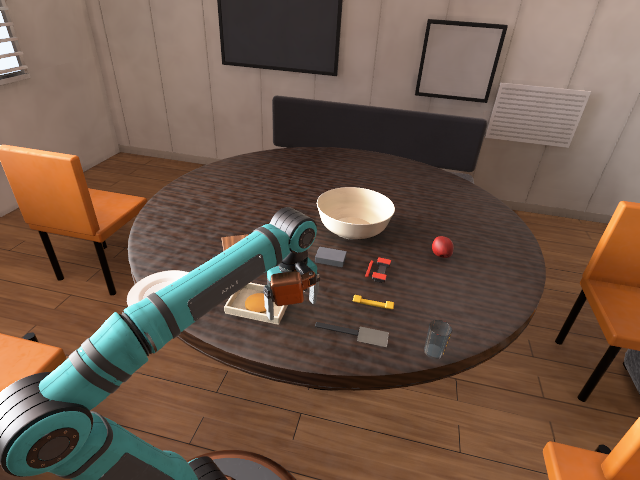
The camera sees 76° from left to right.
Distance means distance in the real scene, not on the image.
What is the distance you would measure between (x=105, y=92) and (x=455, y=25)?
136.09 inches

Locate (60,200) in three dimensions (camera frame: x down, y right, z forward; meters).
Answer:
(-0.219, -1.442, 2.256)

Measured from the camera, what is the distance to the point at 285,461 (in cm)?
178.6

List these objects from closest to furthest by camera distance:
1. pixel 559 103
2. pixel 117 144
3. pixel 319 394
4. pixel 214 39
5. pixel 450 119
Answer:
pixel 319 394 < pixel 450 119 < pixel 559 103 < pixel 214 39 < pixel 117 144

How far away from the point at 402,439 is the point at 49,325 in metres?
2.073

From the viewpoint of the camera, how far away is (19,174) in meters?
2.224

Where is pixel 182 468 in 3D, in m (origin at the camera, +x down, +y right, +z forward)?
(0.514, -0.310, 0.914)

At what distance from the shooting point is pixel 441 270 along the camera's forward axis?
1.700 m

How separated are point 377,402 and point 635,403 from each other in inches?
53.67

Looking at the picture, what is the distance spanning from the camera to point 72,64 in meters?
3.765

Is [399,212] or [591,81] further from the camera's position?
[591,81]

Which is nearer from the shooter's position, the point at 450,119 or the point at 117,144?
the point at 450,119

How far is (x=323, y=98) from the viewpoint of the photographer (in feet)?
12.285

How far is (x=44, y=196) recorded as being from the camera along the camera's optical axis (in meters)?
2.269

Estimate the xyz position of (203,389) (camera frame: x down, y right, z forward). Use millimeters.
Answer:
(762, -594, 2070)

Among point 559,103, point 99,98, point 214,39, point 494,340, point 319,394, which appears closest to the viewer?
point 494,340

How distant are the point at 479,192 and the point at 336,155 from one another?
938 mm

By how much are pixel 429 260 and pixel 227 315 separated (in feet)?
2.896

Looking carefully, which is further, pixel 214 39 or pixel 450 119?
pixel 214 39

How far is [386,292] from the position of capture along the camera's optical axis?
1.564 meters

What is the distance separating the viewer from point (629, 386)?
2216mm

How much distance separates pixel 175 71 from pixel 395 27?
2.114 meters

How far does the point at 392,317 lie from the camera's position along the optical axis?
1.451 metres
